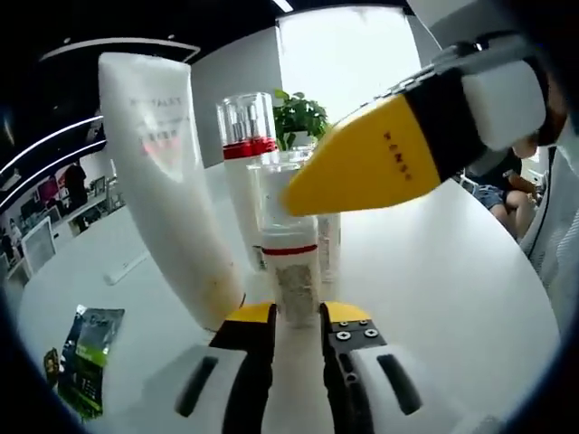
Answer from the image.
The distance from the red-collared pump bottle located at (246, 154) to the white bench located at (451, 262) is 9 inches.
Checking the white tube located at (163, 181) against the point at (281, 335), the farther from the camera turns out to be the point at (281, 335).
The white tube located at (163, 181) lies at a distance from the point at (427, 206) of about 14 inches.
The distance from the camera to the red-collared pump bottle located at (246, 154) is 5 inches.
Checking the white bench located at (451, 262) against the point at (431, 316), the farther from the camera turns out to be the white bench located at (451, 262).
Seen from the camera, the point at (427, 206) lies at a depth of 11 inches.
